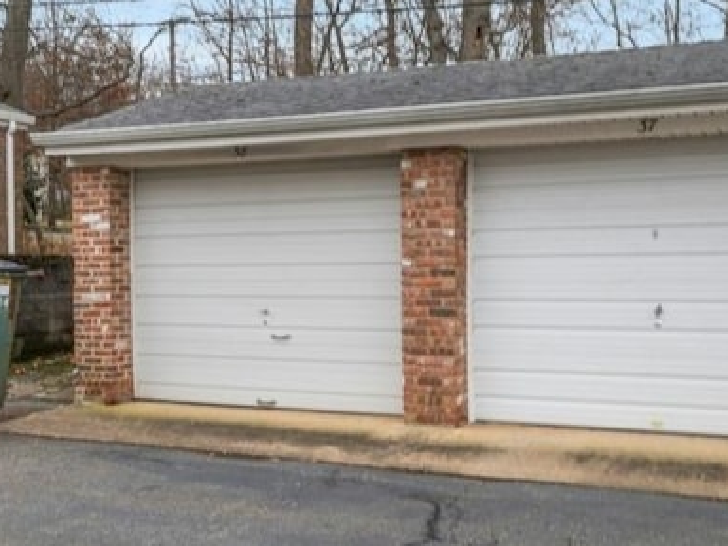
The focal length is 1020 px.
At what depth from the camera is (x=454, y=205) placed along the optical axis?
25.4ft

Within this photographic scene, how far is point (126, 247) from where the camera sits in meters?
8.96

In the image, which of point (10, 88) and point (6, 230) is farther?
point (10, 88)

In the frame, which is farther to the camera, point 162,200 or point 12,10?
point 12,10

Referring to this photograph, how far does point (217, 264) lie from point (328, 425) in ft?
5.97

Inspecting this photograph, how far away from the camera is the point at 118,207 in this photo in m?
8.87

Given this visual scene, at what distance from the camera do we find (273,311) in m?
8.68

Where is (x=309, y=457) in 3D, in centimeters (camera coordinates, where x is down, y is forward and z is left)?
(125, 700, 37)

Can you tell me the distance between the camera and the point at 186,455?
7098mm

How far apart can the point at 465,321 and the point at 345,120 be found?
5.88 feet

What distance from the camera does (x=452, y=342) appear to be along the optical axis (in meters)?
7.75

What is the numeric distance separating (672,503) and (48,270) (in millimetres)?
7645

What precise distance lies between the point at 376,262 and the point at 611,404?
2094 millimetres

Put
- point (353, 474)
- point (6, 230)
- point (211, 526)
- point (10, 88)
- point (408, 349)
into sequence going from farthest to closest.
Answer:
point (10, 88) > point (6, 230) > point (408, 349) > point (353, 474) > point (211, 526)

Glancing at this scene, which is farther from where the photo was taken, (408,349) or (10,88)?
(10,88)

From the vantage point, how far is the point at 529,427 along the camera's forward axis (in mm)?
7860

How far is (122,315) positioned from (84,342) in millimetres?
401

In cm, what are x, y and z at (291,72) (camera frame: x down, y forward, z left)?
(-457, 2305, 166)

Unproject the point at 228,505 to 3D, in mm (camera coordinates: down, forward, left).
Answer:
(1313, 5804, 769)

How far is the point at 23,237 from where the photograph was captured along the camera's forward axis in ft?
64.2

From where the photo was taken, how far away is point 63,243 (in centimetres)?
2352

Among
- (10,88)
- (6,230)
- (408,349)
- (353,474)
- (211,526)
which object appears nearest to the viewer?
(211,526)

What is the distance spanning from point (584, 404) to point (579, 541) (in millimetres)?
2697
